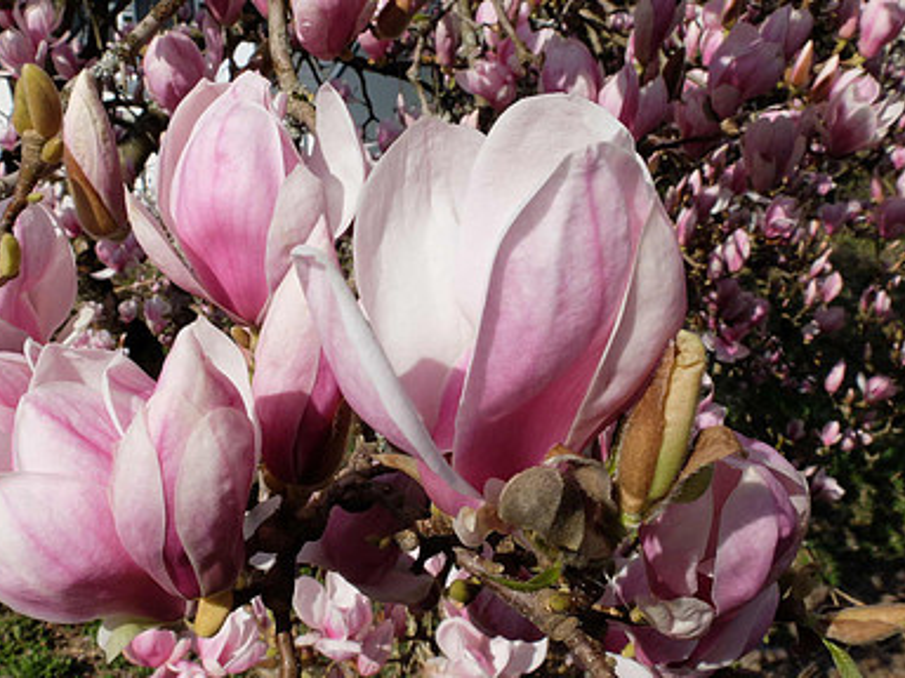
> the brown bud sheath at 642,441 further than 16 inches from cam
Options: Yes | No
No
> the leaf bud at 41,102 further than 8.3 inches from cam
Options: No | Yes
Yes
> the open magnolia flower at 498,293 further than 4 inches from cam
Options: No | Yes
Yes
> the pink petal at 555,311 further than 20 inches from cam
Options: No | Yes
No
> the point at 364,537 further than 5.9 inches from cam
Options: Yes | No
Yes
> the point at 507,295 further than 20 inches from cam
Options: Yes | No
No
